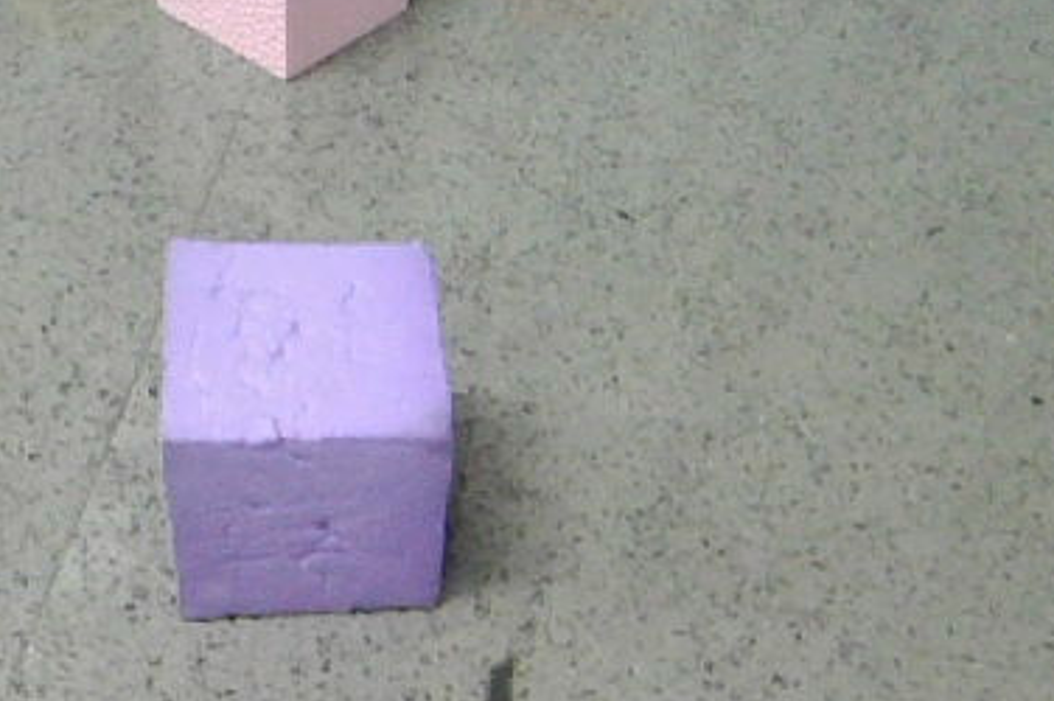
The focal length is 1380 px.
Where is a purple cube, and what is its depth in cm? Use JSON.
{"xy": [306, 430], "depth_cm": 27.2}
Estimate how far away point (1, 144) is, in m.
0.419
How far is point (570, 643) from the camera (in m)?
0.313
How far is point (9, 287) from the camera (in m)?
0.379
